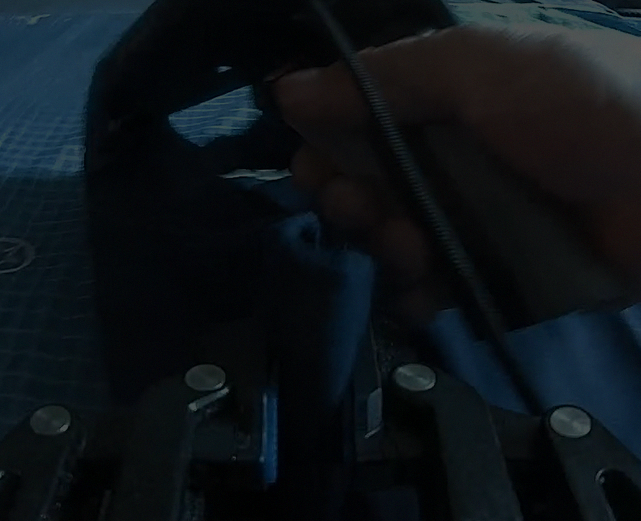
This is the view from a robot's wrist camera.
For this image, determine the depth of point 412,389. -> 0.084 m
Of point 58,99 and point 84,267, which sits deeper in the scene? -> point 58,99
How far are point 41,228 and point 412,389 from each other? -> 0.289 m
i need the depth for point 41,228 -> 0.293 m
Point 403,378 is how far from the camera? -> 0.087 m
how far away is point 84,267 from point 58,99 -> 0.259 m
